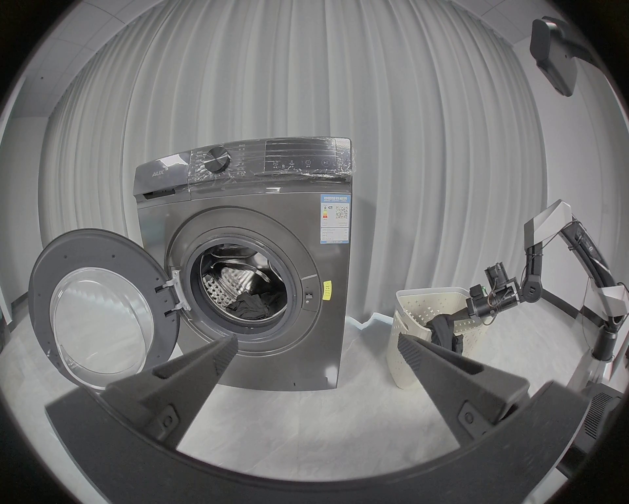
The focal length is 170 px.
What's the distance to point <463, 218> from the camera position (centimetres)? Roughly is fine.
80 centimetres
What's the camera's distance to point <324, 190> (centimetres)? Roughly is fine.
36 centimetres
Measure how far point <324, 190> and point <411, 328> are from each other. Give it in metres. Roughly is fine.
0.51 metres
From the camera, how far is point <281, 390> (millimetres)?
556 millimetres
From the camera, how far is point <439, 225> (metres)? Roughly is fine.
0.81 metres
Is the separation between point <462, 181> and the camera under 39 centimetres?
No
